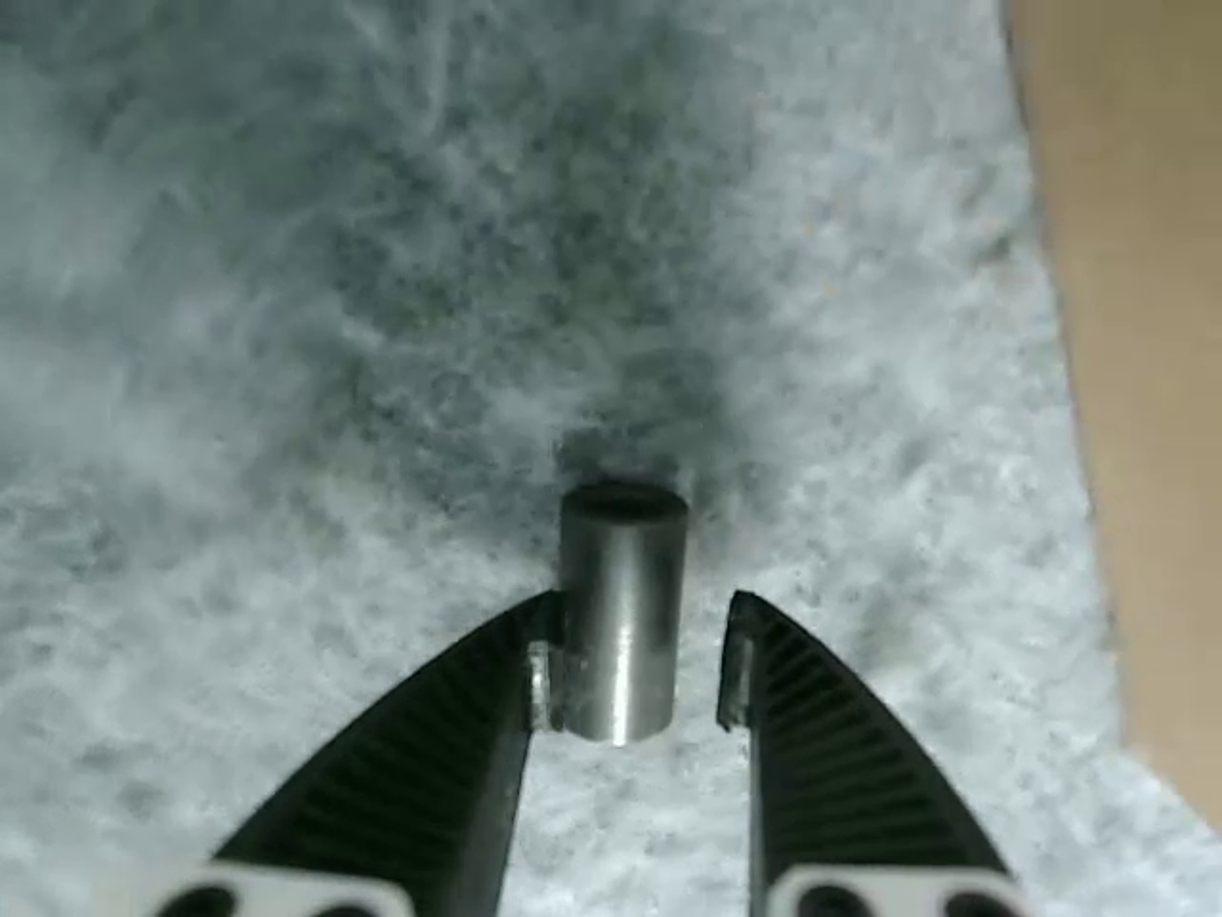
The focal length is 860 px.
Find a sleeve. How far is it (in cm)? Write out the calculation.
Location: (621, 574)
Edges: (618, 746), (625, 480)
Size in the image = √((625 − 618)² + (746 − 480)²) = 266 px
Physical size ≈ 3.6 cm
Distance = focal length × physical size / size in the image = 860 × 3.6 / 266 = 11.6 cm
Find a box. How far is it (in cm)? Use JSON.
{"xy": [1129, 383], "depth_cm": 11.7}
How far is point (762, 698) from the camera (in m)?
0.10
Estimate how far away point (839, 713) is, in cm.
10.0
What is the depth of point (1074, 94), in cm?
10.7
